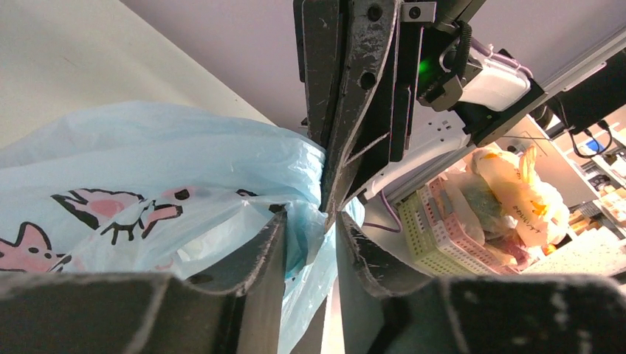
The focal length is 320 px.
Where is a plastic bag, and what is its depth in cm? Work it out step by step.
Pixel: (531, 199)
Endpoints: (498, 150), (561, 239)
Size in pixels = sqrt((561 - 498)^2 + (239 - 150)^2) = 109 px
True size: about 24.7 cm
Distance from the camera = focal length * true size / size in pixels = 320 * 24.7 / 109 = 72.5 cm
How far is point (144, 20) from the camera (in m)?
0.724
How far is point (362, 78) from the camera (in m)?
0.164
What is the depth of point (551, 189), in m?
0.725
